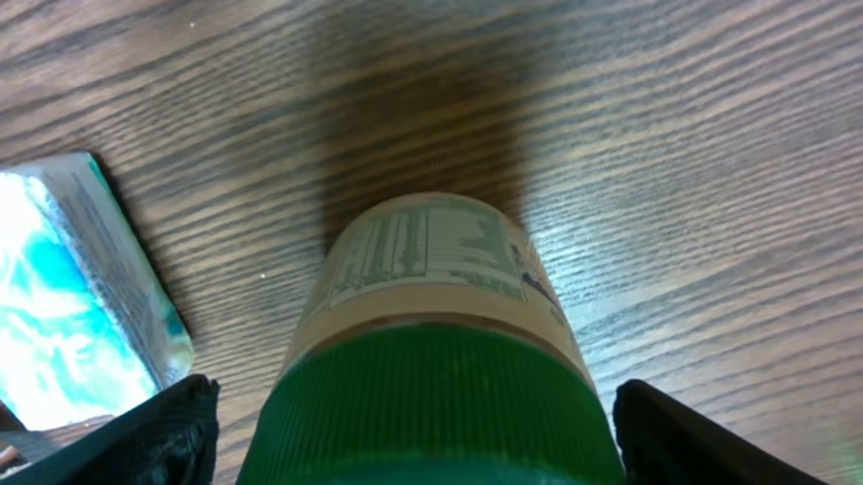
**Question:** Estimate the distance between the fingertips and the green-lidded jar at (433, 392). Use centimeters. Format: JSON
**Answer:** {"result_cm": 3.7}

